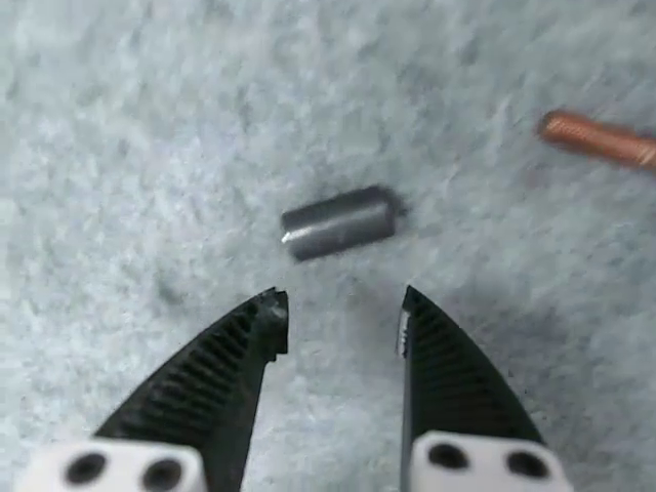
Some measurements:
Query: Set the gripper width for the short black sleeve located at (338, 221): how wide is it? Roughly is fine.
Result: Something like 2 centimeters.
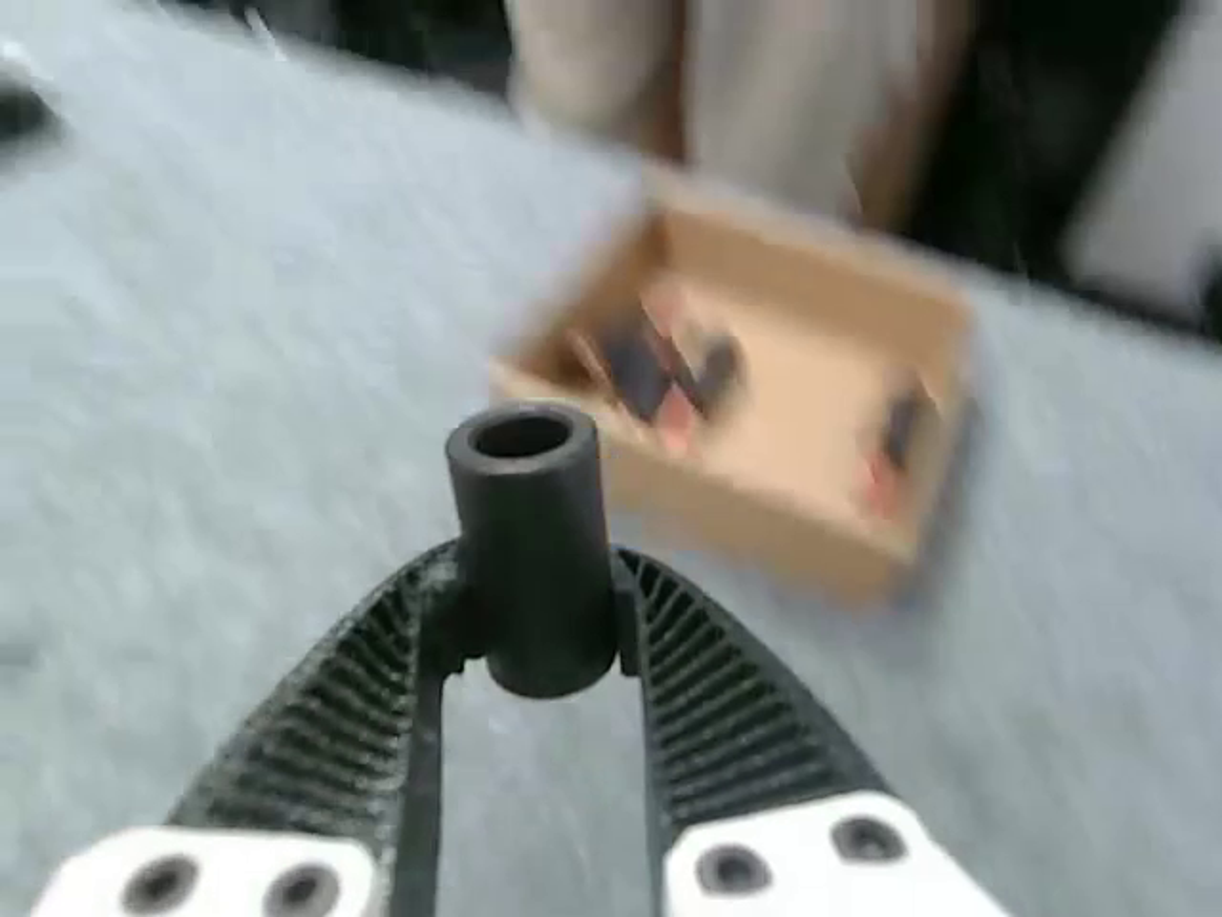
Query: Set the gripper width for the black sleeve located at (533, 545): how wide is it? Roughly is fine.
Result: Something like 2 centimeters.
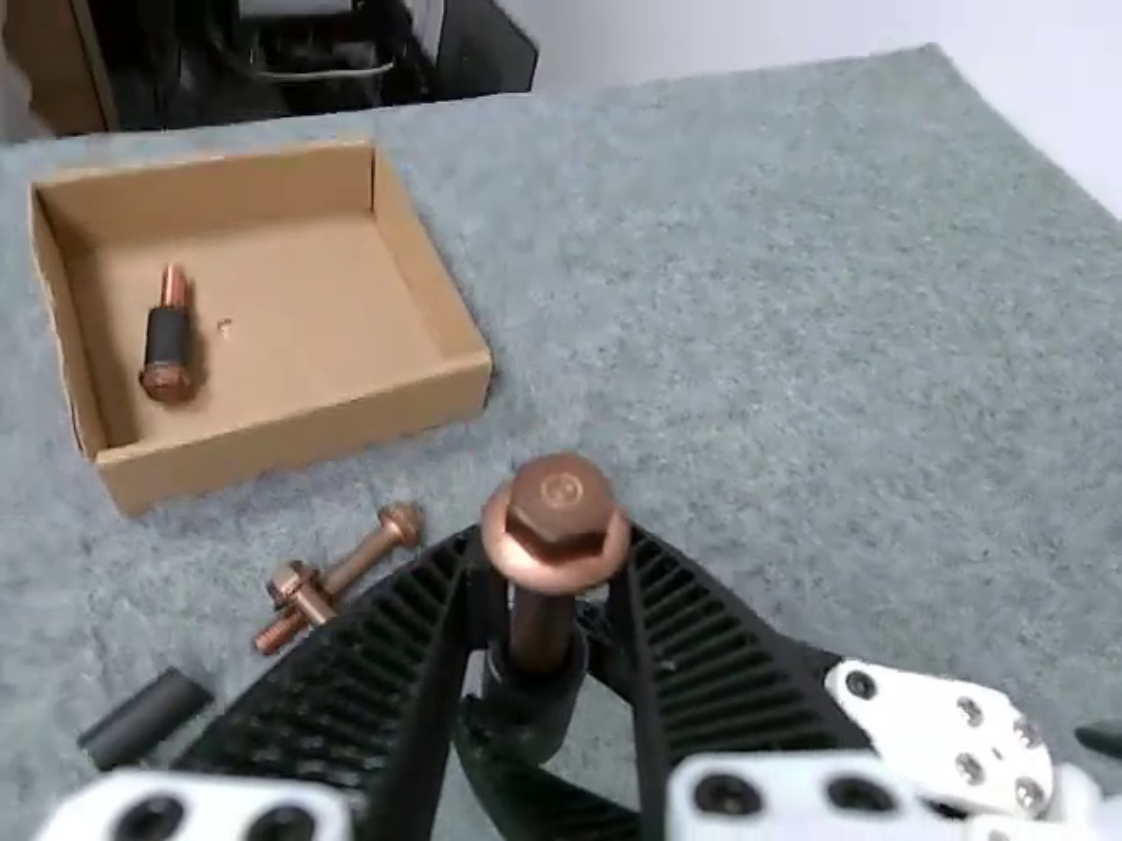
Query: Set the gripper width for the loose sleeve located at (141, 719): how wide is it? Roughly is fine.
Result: Something like 2 centimeters.
